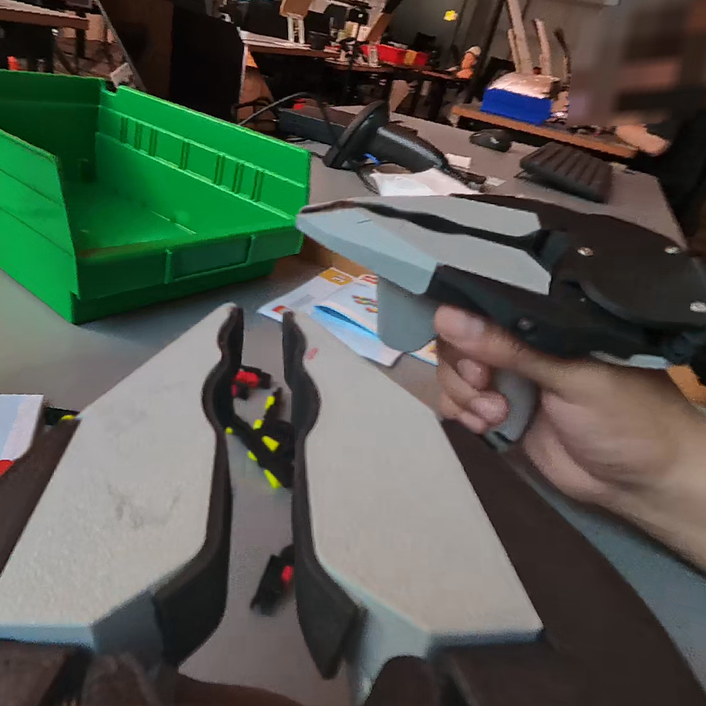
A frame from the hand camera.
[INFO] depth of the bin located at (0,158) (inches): 11.8
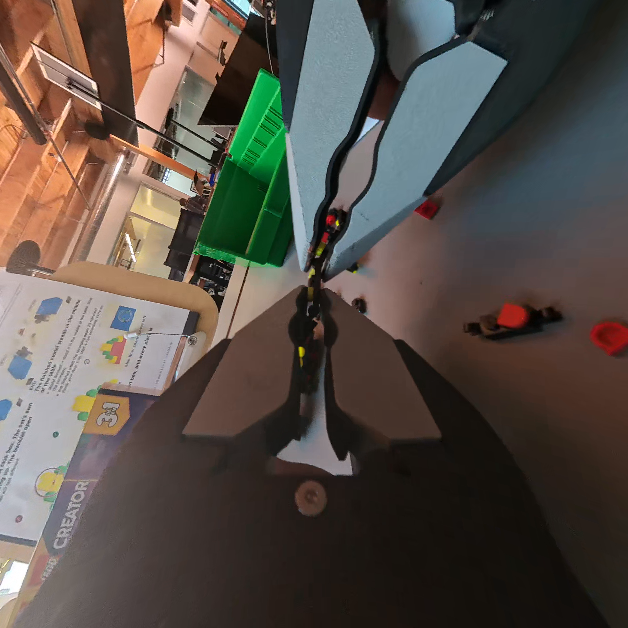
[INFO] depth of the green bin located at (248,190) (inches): 22.1
